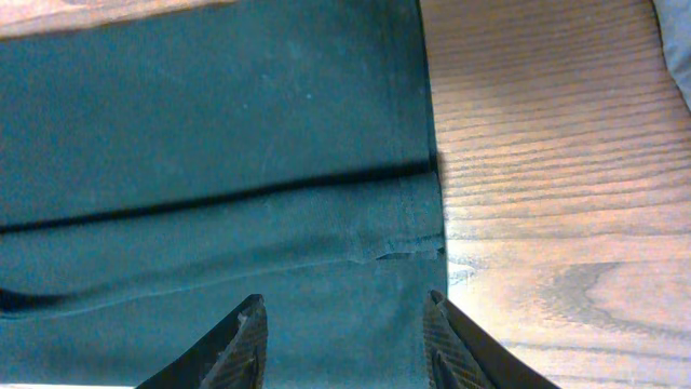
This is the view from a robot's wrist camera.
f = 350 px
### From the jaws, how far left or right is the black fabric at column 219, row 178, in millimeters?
left 76 millimeters

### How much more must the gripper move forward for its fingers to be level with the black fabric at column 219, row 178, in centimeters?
around 12.7 centimeters

